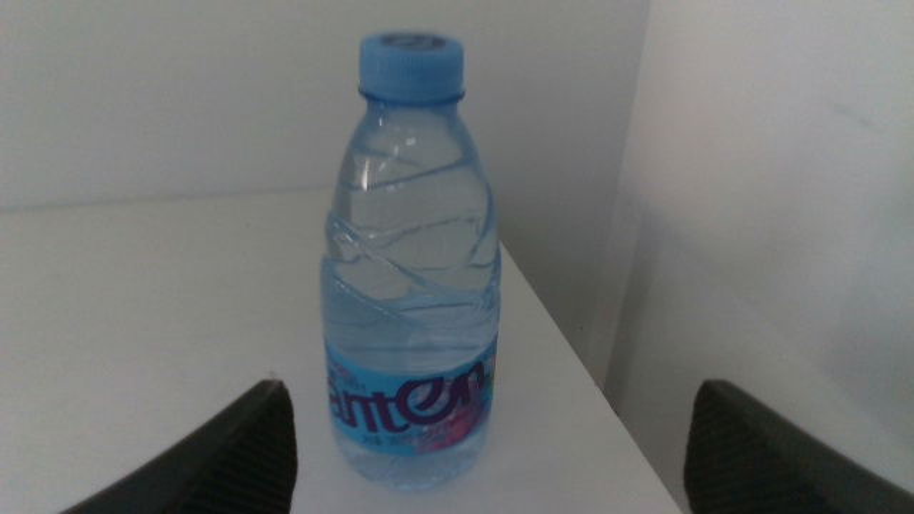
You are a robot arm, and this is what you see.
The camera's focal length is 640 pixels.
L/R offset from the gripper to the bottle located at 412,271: left: 21 mm
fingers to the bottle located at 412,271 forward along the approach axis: 95 mm
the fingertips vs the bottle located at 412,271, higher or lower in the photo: lower
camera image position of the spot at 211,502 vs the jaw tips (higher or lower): lower
